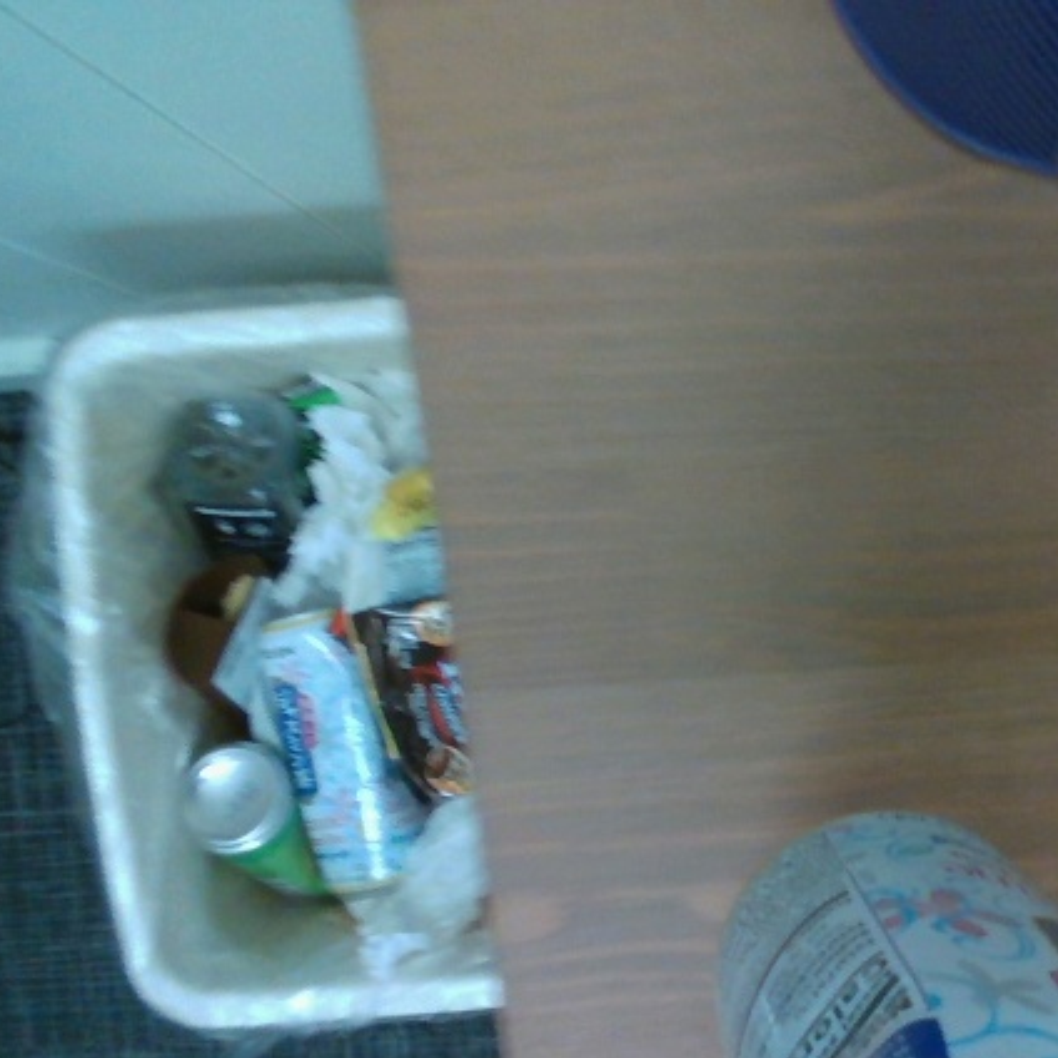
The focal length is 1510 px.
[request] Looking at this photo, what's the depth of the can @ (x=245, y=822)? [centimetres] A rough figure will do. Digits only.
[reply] 74
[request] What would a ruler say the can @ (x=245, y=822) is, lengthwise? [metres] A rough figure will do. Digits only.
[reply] 0.08
